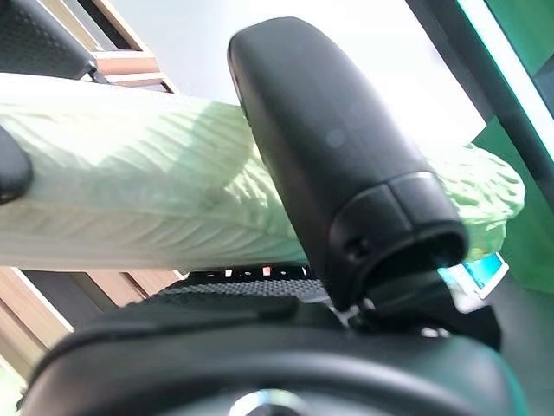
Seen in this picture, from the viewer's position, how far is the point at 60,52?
15.3cm

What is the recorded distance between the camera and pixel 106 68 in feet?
1.928

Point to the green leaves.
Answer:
(147, 198)

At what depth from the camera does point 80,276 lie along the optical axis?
410 millimetres

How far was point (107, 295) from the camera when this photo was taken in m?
0.409

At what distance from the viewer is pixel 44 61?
5.95 inches

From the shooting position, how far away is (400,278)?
0.058 metres
